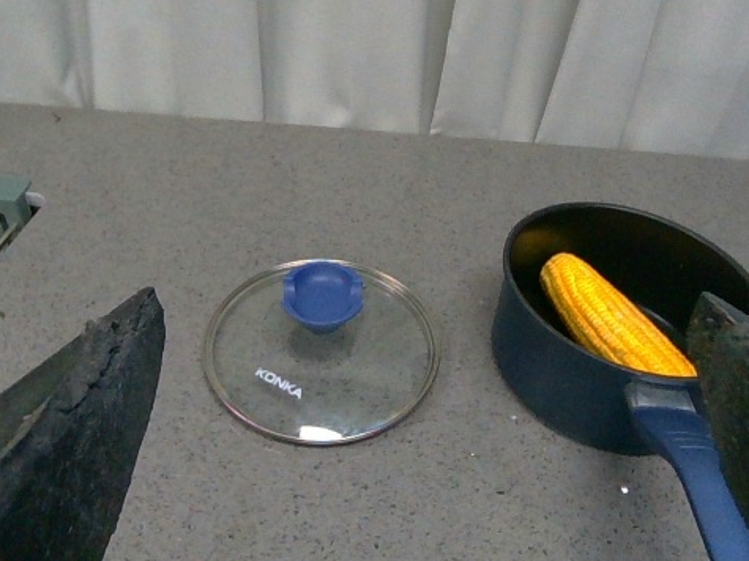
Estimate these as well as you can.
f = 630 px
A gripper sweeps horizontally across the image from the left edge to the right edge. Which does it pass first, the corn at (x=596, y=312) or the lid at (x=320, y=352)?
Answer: the lid
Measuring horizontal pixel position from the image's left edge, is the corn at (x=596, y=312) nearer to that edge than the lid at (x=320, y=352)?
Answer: no
